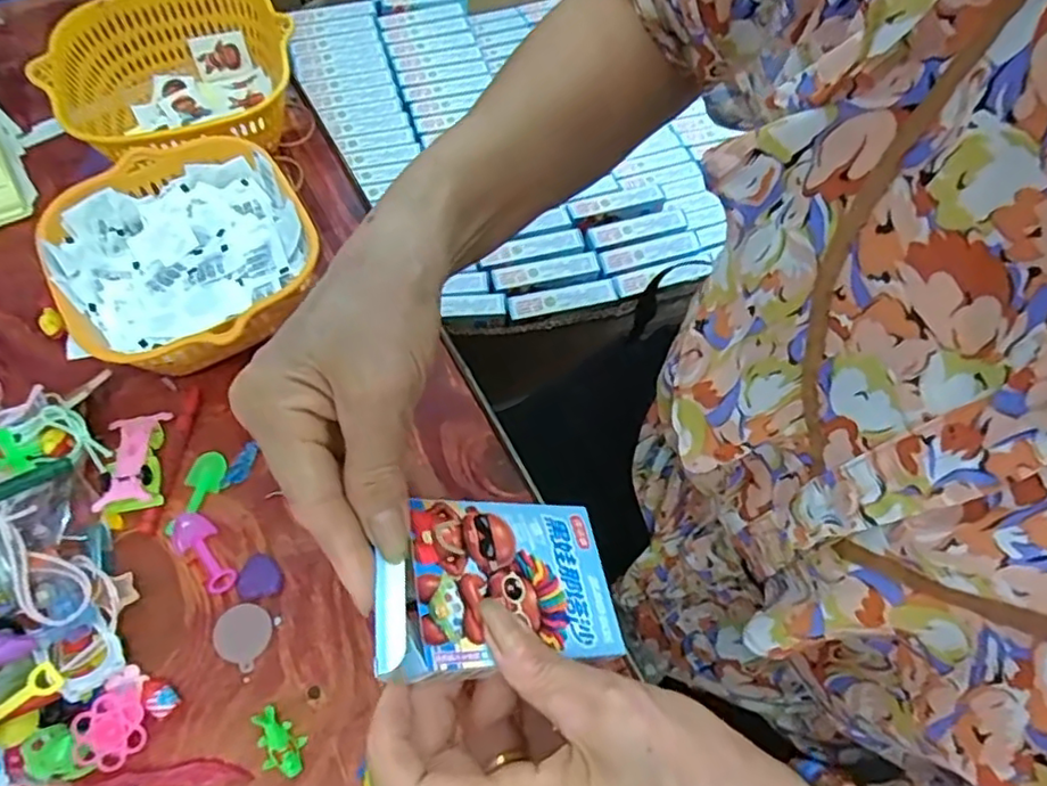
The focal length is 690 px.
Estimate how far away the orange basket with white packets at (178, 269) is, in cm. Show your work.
Edge pixels: (38, 255), (320, 255)
True size ~ 16.8 cm
Size in the image = 320 - 38 = 282 px
Distance = focal length * true size / size in the image = 690 * 16.8 / 282 = 41.1 cm
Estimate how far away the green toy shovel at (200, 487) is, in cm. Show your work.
Edge pixels: (203, 453), (171, 535)
True size ~ 4.8 cm
Size in the image = sqrt((203 - 171)**2 + (535 - 453)**2) = 88 px
Distance = focal length * true size / size in the image = 690 * 4.8 / 88 = 37.6 cm
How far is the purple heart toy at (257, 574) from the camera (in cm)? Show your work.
Edge pixels: (237, 579), (284, 579)
True size ~ 2.5 cm
Size in the image = 284 - 237 = 47 px
Distance = focal length * true size / size in the image = 690 * 2.5 / 47 = 36.7 cm
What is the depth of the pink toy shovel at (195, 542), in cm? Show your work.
Edge pixels: (177, 516), (233, 587)
True size ~ 4.7 cm
Size in the image = sqrt((233 - 177)**2 + (587 - 516)**2) = 90 px
Distance = focal length * true size / size in the image = 690 * 4.7 / 90 = 36.0 cm
